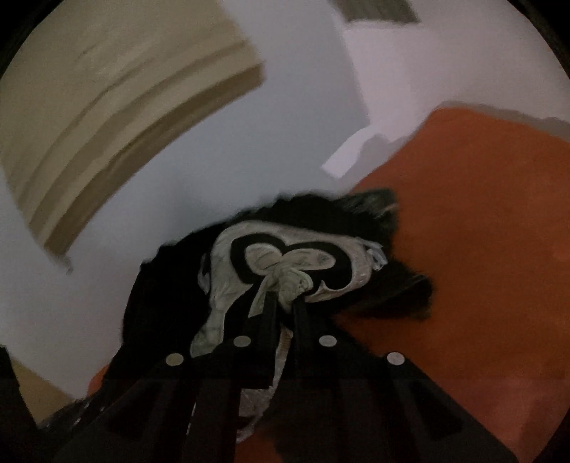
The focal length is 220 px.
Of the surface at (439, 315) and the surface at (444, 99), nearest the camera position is the surface at (439, 315).
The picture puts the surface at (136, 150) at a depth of 12.5 inches.
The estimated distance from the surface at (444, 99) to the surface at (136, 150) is 48.3 inches.
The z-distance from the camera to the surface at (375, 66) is 18.7 inches.
